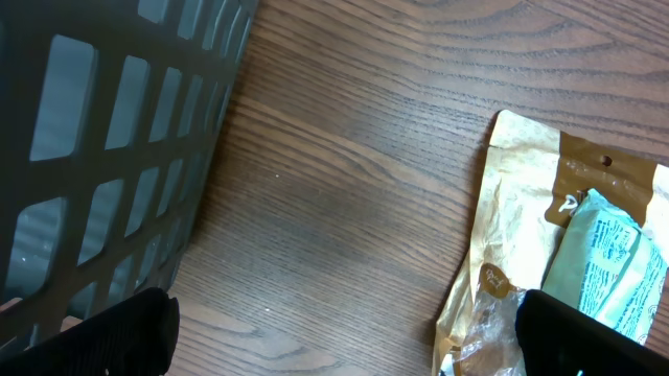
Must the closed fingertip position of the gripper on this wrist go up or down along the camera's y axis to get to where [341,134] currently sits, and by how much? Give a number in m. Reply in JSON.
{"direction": "up", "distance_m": 0.072}

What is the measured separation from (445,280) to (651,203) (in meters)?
0.144

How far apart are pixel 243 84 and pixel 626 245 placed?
0.850ft

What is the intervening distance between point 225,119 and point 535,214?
213mm

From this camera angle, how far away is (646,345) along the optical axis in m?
0.253

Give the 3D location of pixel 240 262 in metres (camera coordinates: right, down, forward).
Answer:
(-0.072, 0.056, 0.257)

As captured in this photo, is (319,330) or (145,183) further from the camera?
(319,330)

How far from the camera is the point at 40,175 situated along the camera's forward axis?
0.084 m

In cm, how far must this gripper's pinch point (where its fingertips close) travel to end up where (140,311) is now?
4.8

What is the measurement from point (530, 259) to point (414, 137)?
0.106 metres

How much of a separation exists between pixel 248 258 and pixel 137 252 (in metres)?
0.106

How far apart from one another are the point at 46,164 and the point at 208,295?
20.1 cm

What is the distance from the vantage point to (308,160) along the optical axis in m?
0.240

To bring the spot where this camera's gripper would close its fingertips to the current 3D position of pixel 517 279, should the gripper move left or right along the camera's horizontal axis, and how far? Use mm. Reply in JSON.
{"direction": "right", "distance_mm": 114}

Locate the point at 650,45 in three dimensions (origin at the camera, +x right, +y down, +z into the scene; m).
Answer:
(0.201, -0.092, 0.215)

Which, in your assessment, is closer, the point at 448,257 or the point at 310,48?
the point at 310,48

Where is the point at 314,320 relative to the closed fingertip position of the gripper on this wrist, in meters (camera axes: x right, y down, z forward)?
(-0.016, 0.068, 0.167)

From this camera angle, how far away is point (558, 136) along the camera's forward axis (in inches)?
8.90

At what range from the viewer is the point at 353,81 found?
0.749ft

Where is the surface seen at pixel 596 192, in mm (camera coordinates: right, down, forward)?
(166, 2, 214)

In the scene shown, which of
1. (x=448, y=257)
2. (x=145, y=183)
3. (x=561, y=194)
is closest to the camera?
(x=145, y=183)

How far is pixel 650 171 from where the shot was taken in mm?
226

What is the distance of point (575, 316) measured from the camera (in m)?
0.074

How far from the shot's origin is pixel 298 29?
22.4 cm

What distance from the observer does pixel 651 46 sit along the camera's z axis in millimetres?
216

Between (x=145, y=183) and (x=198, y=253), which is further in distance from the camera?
(x=198, y=253)

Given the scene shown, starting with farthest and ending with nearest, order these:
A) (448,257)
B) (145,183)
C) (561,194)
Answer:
(448,257) → (561,194) → (145,183)
